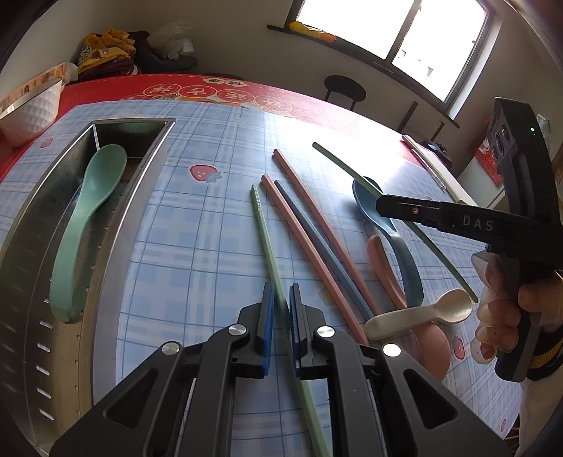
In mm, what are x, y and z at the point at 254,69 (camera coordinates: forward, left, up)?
(903, 135, 871)

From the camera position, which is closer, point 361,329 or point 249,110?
point 361,329

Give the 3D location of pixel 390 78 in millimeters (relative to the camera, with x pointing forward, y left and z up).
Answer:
(936, -675, 946)

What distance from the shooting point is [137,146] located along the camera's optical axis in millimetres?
158

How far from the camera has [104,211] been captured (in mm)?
125

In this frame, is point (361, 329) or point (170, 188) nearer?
point (361, 329)

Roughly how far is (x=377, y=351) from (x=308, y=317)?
35mm

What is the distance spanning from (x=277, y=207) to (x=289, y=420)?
15.5 centimetres

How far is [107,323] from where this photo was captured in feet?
0.231

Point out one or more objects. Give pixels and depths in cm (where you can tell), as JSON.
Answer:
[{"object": "green spoon", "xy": [88, 214]}, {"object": "steel tray", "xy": [105, 246], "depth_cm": 7.6}, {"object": "blue plaid tablecloth", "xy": [197, 246], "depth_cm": 13.6}]

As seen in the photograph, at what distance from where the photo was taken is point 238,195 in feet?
0.575

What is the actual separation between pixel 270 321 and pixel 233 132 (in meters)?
0.227

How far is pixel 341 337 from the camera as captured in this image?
75 millimetres

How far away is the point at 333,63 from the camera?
0.889 metres

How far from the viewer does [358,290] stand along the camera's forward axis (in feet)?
0.480

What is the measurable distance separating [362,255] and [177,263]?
14.4 cm

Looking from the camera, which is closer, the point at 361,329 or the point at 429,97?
the point at 361,329

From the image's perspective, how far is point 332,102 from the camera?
1.056 m
